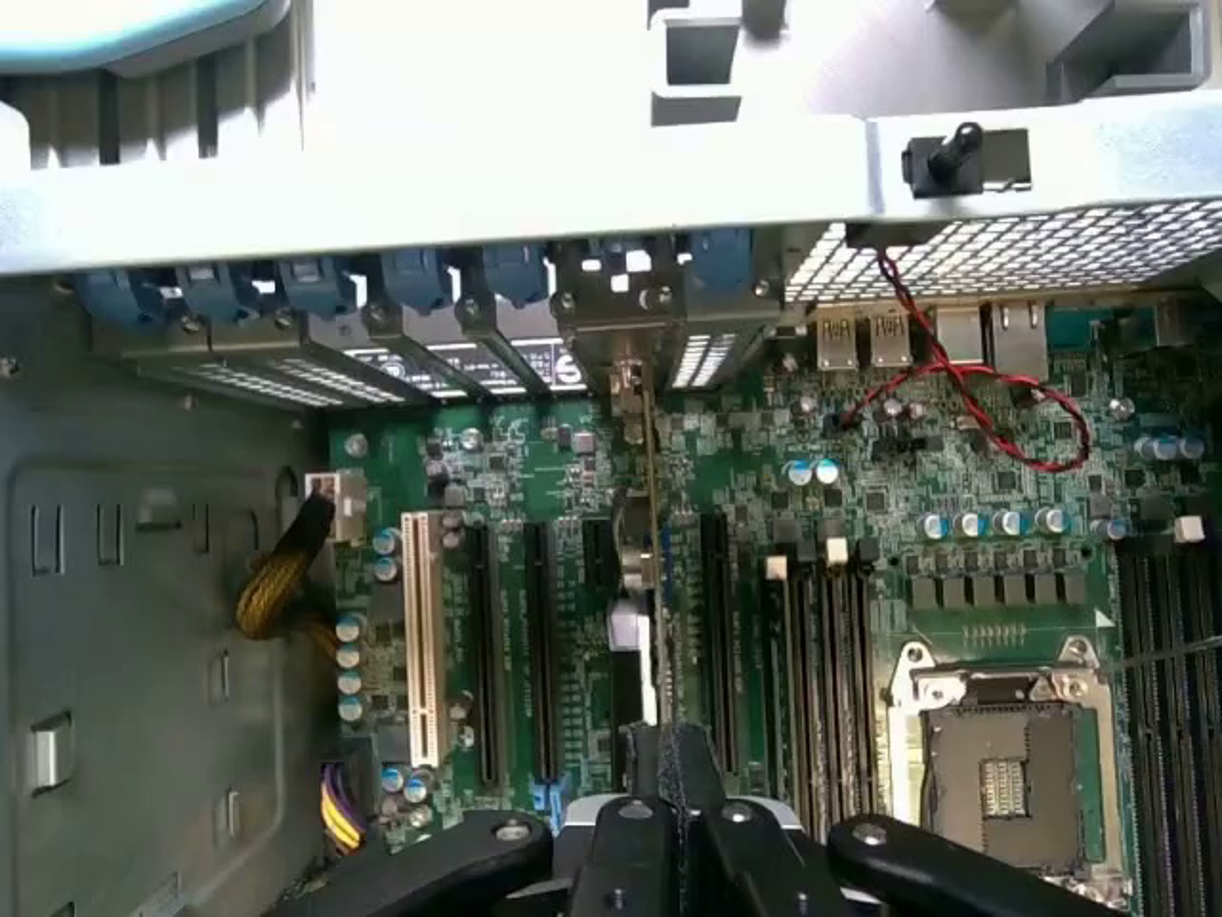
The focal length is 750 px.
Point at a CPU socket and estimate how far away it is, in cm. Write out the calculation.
Pixel: (993, 765)
Endpoints: (891, 775), (1116, 767)
Size in pixels = √((1116 − 891)² + (775 − 767)²) = 225 px
Physical size ≈ 7.8 cm
Distance from the camera = focal length × physical size ÷ size in pixels = 750 × 7.8 ÷ 225 = 26.0 cm
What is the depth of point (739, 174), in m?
0.117
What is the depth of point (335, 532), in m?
0.247
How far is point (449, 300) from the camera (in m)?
0.156
